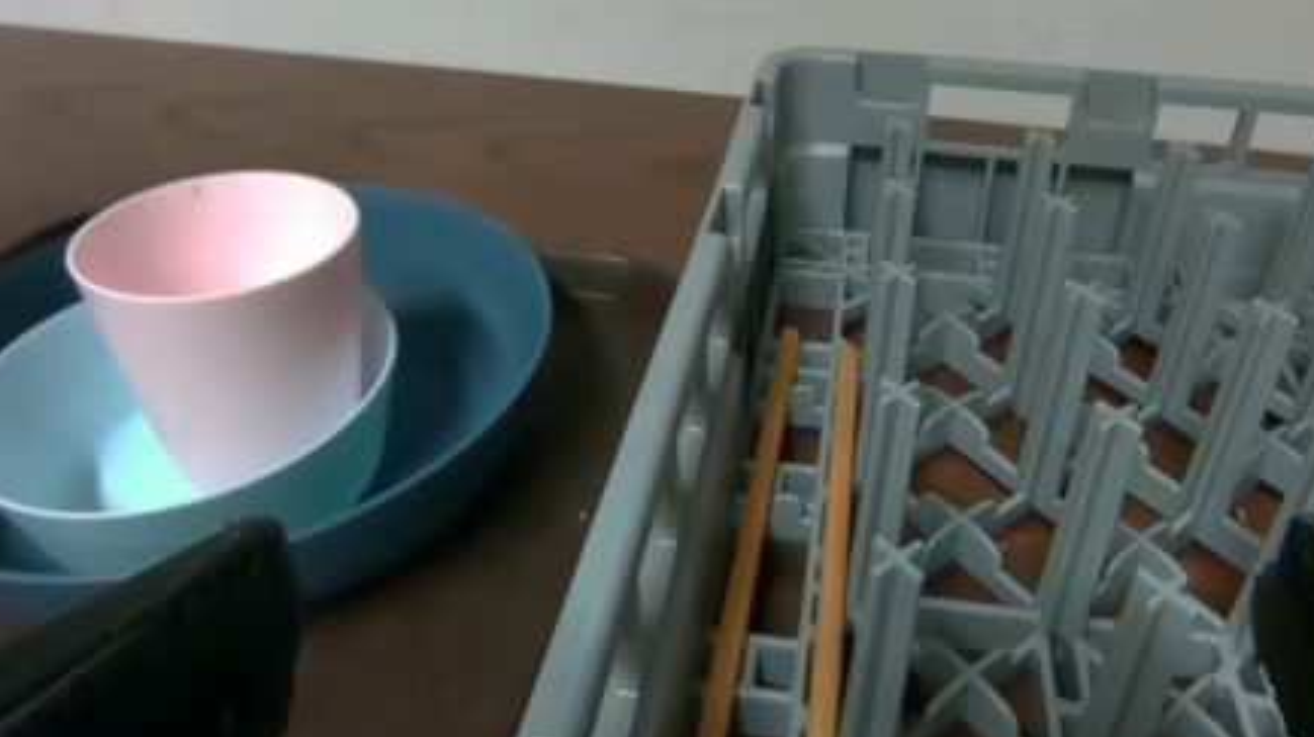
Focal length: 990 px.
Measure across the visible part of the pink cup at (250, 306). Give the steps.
True size ≈ 7.2 cm
Opposite edges: (126, 371), (360, 249)
Apparent size = √((360 − 126)² + (371 − 249)²) = 264 px
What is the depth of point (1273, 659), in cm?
9.4
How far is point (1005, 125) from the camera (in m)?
0.602
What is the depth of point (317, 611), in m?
0.280
